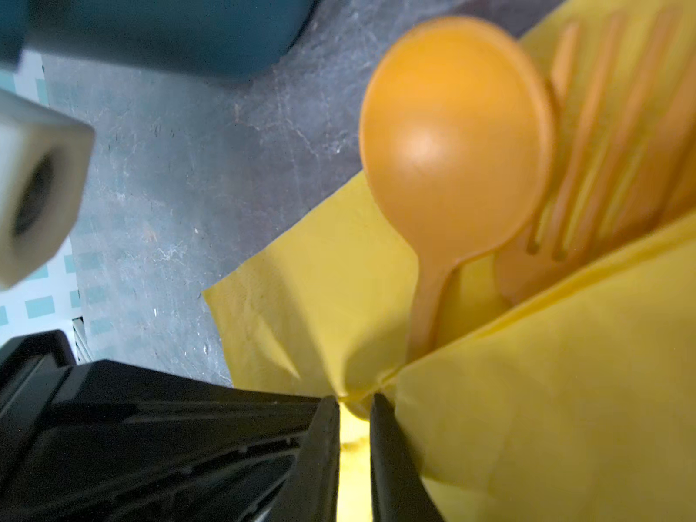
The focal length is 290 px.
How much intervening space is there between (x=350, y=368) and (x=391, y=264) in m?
0.039

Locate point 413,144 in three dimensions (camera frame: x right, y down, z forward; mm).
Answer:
(14, -23, 61)

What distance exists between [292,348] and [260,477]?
41mm

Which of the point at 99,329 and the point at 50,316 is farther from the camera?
the point at 50,316

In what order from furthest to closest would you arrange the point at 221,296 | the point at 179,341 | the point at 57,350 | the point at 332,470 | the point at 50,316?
the point at 50,316, the point at 179,341, the point at 221,296, the point at 57,350, the point at 332,470

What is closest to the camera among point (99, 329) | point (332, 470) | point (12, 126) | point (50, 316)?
point (12, 126)

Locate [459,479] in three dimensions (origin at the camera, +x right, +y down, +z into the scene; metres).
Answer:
(0.025, 0.045, 0.065)

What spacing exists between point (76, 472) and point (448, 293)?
0.305ft

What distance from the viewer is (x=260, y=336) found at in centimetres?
13.2

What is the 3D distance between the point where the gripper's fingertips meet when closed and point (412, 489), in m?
0.037

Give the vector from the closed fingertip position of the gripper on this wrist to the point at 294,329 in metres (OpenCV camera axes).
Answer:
(-0.022, -0.022, 0.021)

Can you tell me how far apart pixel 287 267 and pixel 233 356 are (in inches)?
2.43

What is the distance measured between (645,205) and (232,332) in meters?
0.149

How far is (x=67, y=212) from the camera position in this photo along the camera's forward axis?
7.1 cm

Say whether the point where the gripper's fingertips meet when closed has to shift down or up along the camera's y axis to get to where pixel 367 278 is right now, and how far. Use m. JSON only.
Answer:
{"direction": "up", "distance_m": 0.042}

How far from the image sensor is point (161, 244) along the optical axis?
19.9cm

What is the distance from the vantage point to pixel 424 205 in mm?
64

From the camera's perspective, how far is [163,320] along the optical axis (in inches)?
8.74

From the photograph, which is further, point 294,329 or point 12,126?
point 294,329

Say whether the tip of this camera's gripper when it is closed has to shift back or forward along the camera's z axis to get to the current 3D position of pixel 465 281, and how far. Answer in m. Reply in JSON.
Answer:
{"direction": "back", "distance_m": 0.028}

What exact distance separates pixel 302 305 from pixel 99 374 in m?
0.063

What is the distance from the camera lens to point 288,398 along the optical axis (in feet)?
0.356

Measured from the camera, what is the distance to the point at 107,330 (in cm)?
35.1

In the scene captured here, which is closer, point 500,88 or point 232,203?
point 500,88

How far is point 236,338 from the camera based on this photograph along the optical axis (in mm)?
144

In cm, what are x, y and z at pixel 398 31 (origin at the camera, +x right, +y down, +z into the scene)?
(1.3, -5.5, 7.2)

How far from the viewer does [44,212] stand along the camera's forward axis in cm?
6.6
